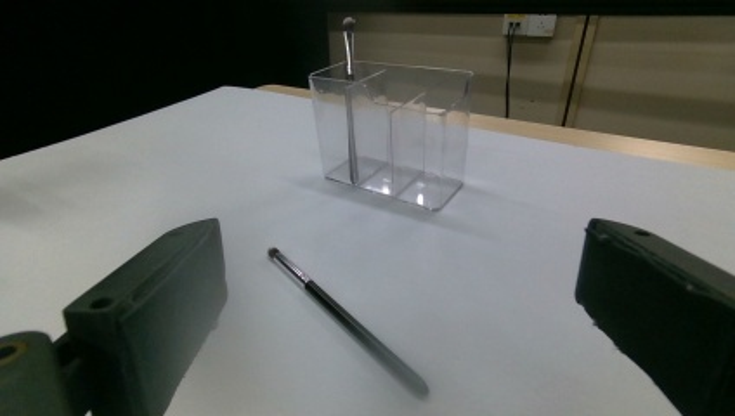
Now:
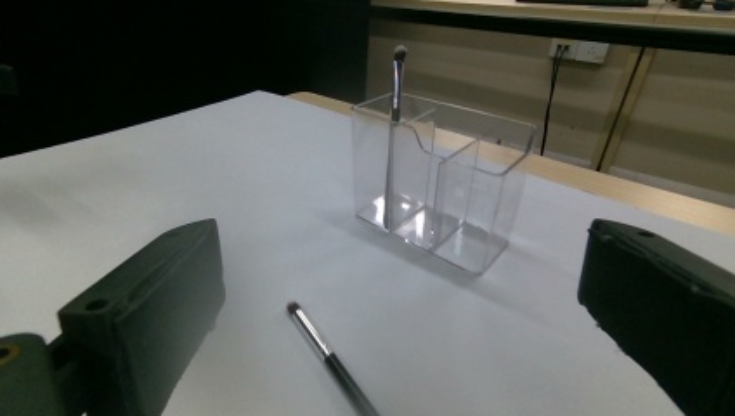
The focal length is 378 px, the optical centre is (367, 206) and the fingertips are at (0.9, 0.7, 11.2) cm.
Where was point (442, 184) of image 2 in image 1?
[396, 131]
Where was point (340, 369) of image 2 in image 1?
[318, 291]
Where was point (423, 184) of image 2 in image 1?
[383, 140]
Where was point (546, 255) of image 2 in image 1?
[503, 192]
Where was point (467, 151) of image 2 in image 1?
[415, 101]
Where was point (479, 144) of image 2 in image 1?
[426, 95]
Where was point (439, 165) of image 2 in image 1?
[391, 114]
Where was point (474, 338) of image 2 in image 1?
[436, 259]
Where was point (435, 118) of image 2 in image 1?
[385, 77]
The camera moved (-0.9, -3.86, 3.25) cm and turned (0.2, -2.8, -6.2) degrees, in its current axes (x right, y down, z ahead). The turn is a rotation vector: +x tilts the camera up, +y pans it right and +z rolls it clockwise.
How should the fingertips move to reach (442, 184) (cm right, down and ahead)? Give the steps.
In image 1: (396, 131)
Lens distortion: small
Without the rotation = (396, 131) rotated by (-0.2, 2.8, 6.2) degrees = (423, 137)
Shift in y = 137 − 184 = -47 px
Pixels from centre = 137 − 206 = -69 px
Depth = (focal length × move down − pixels from centre × move ahead) / shift = (378 × (-3.86) − (-69) × 3.25) / (-47) = (-1459.08 − (-224.25)) / (-47) = -1234.83 / (-47) = 26.3 cm
Right of the camera = (x − centre x) × depth / focal length = (442 − 367) × 26.3 / 378 = 5.2 cm
Down from the camera = (y − centre y) × depth / focal length = (184 − 206) × 26.3 / 378 = -1.5 cm
From the fingertips = (right, down, depth) − fingertips = (5.2, -1.5, 26.3) − (0.9, 0.7, 11.2) = (4.3, -2.2, 15.1) cm
Between the fingers? no
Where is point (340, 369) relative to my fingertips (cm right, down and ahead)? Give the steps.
In image 1: (318, 291)
Lens distortion: small
Without the rotation = (318, 291) rotated by (-0.2, 2.8, 6.2) degrees = (328, 287)
Shift in y = 287 − 369 = -82 px
Pixels from centre = 287 − 206 = 81 px
Depth = (focal length × move down − pixels from centre × move ahead) / shift = (378 × (-3.86) − 81 × 3.25) / (-82) = (-1459.08 − 263.25) / (-82) = -1722.33 / (-82) = 21.0 cm
Right of the camera = (x − centre x) × depth / focal length = (340 − 367) × 21.0 / 378 = -1.5 cm
Down from the camera = (y − centre y) × depth / focal length = (369 − 206) × 21.0 / 378 = 9.1 cm
From the fingertips = (right, down, depth) − fingertips = (-1.5, 9.1, 21.0) − (0.9, 0.7, 11.2) = (-2.4, 8.4, 9.8) cm
Between the fingers? no
